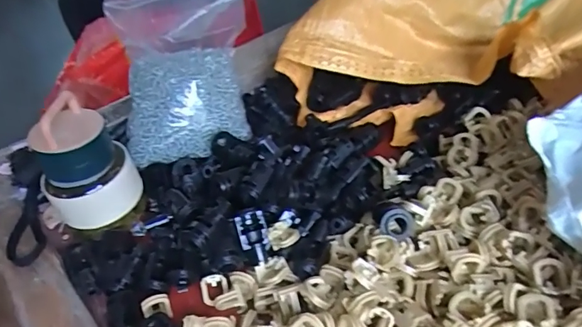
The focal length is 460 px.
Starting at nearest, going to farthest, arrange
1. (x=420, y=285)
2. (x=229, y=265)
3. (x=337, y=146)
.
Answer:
(x=420, y=285)
(x=229, y=265)
(x=337, y=146)

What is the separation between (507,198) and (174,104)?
1.071 ft

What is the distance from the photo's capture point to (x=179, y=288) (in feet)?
1.31

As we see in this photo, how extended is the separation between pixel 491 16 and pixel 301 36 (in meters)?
0.22

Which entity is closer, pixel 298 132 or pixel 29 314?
pixel 29 314

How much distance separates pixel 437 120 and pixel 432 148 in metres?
0.05

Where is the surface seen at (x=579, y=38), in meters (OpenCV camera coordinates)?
(0.265, -0.115, 0.420)

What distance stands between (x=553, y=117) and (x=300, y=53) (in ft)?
0.82

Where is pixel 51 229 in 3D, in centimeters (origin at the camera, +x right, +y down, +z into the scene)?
(-24.0, 6.6, 45.7)

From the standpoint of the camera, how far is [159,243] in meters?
0.42

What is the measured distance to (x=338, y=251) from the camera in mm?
395

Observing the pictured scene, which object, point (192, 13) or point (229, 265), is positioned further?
point (192, 13)

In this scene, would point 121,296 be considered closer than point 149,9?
Yes

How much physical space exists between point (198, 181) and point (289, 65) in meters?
0.16

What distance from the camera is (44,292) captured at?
395 millimetres

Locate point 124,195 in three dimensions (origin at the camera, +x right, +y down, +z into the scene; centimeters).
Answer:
(-15.5, 3.0, 42.6)

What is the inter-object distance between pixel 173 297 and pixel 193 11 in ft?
1.07

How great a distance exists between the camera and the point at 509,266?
339mm

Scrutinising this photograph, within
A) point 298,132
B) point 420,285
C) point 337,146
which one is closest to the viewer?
point 420,285

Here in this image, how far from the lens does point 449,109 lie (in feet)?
1.76

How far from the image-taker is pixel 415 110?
1.697 feet

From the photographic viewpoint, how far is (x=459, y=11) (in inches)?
20.71

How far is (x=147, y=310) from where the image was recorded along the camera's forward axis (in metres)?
0.37
